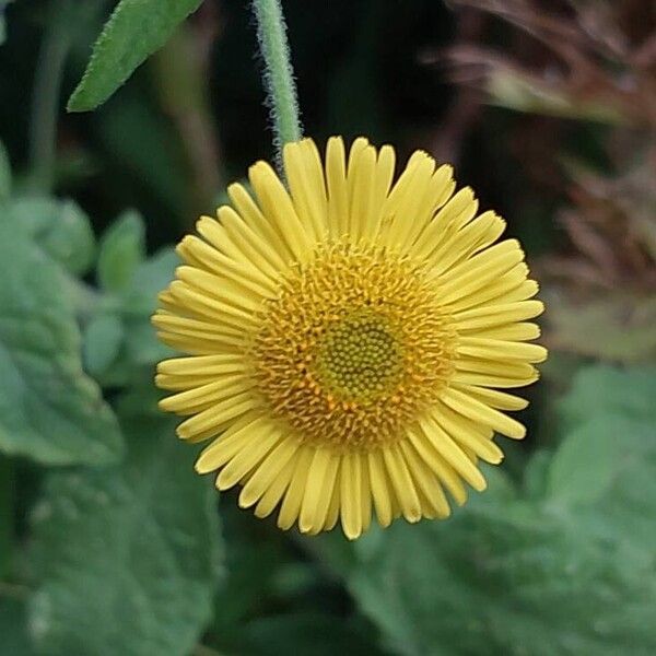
the yellow flower seen at (350, 338) width across ... 25 millimeters
farthest of the green flower center and the green leaf seen at (121, 252) ... the green leaf
